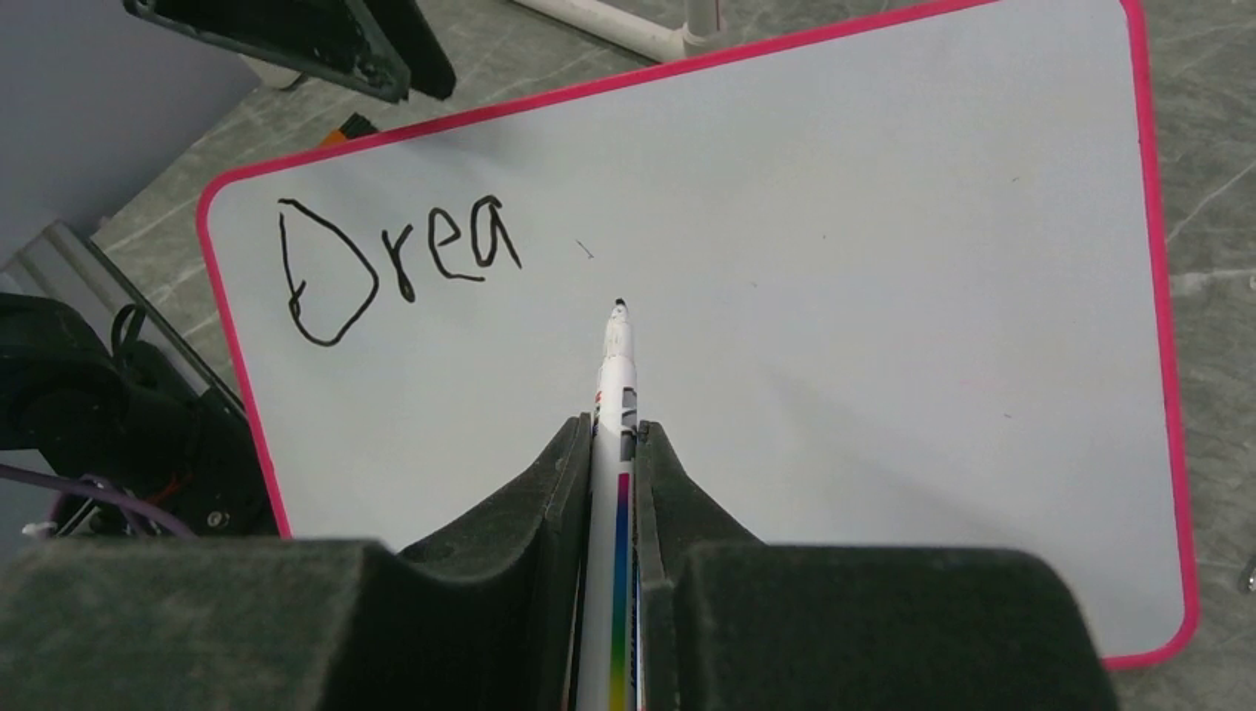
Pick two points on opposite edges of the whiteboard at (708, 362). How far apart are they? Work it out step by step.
Actual span ~ 38.5 cm
Opposite edges: (250, 405), (1167, 320)
Apparent span = sqrt((1167 - 250)**2 + (405 - 320)**2) = 921 px
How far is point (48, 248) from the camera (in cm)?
57.5
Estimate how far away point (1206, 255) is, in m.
0.384
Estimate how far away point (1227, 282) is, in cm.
37.6
